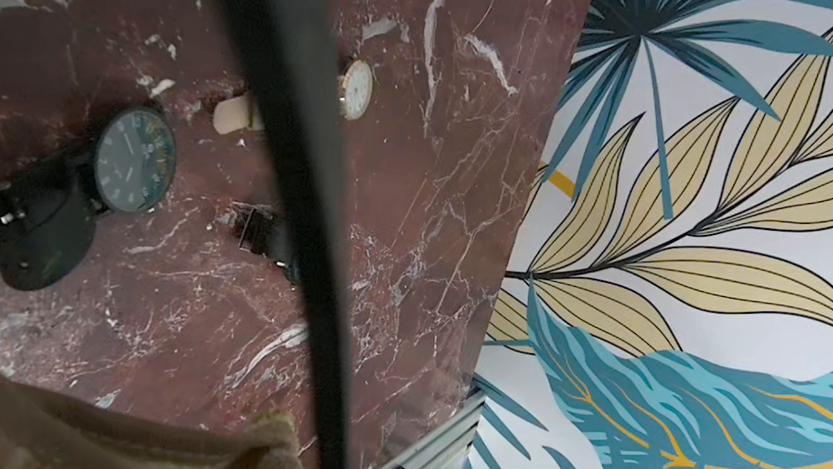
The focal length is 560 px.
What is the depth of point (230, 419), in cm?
34.2
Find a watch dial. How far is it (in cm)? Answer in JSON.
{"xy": [134, 161], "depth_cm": 21.9}
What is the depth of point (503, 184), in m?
0.576
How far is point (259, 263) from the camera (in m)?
0.317
